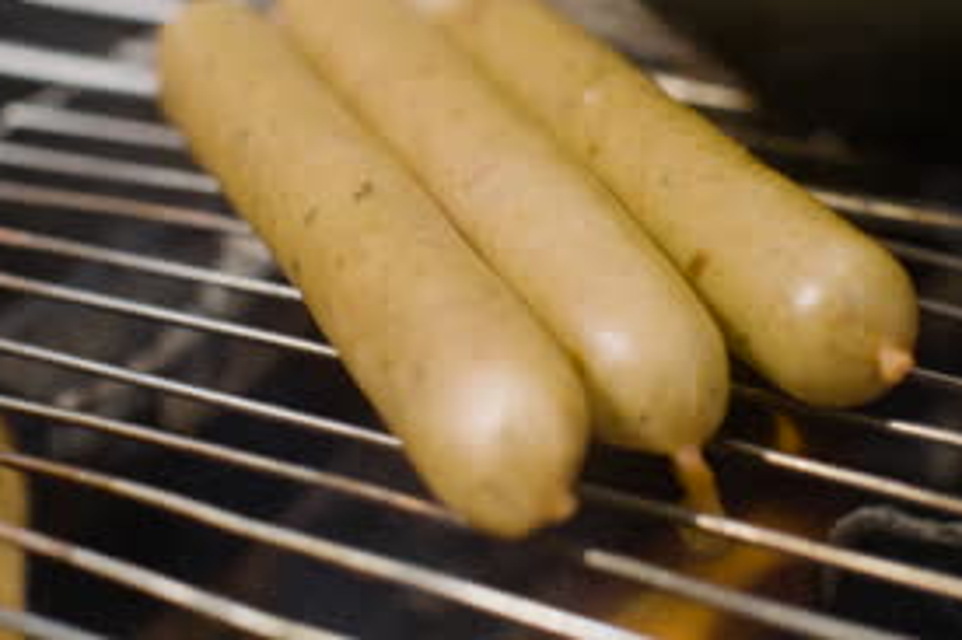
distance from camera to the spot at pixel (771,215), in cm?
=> 42 cm
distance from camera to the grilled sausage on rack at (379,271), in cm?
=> 41 cm
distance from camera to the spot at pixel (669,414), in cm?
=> 40 cm
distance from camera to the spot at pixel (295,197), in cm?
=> 44 cm
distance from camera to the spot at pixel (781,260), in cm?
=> 41 cm
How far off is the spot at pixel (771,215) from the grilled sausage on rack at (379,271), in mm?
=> 67 mm
